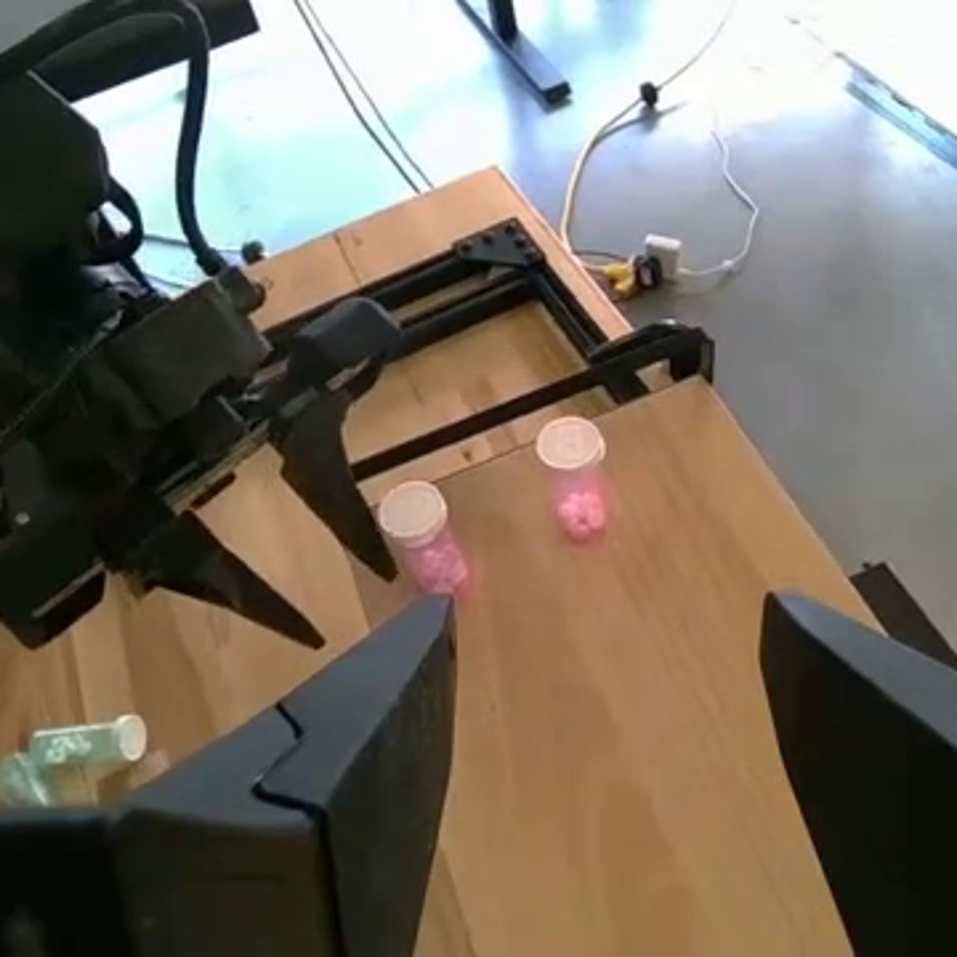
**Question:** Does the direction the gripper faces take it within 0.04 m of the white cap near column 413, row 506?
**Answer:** no

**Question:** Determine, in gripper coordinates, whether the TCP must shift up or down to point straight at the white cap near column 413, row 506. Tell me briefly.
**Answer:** Shift down.

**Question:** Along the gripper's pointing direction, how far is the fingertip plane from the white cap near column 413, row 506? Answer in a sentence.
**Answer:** Moving straight along its axis, the tool tip reaches the level of the white cap near column 413, row 506 after 0.222 m.

